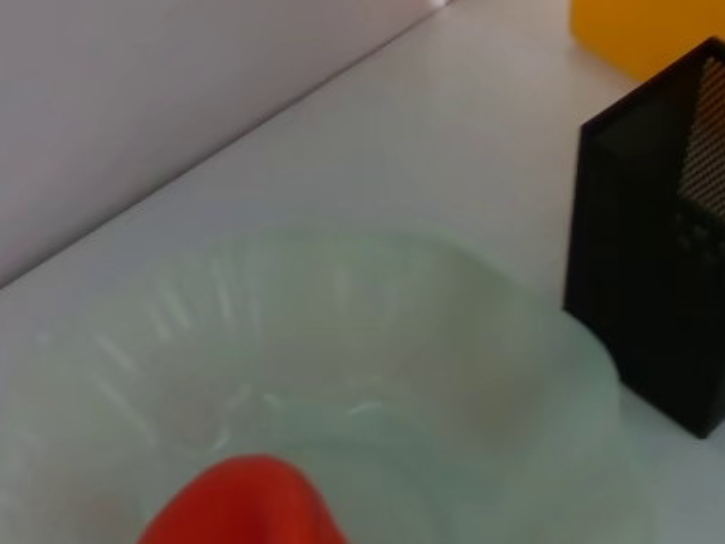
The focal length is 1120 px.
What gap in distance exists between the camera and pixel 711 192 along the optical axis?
43.3cm

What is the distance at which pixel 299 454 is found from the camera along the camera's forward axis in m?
0.42

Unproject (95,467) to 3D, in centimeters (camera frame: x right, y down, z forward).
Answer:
(-9.1, 6.7, 39.2)

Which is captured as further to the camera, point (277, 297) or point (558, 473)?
point (277, 297)

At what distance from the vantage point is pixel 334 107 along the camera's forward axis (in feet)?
1.80

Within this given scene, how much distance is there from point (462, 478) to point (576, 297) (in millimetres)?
81

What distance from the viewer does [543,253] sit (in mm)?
477

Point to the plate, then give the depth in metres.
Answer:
(561, 434), 0.373 metres

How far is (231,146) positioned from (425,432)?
0.19m

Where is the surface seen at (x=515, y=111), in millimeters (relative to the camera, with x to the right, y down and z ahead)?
(74, -78, 540)

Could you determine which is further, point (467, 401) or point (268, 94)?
point (268, 94)

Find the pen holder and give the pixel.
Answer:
(718, 262)

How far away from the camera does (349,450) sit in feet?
1.36

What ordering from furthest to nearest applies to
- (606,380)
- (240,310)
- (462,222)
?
(462,222) > (240,310) > (606,380)

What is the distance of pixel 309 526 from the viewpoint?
325 millimetres

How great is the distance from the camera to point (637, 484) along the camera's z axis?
345mm

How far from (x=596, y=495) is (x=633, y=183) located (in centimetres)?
10.0

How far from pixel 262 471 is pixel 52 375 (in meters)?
0.09

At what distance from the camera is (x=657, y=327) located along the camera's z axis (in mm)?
389
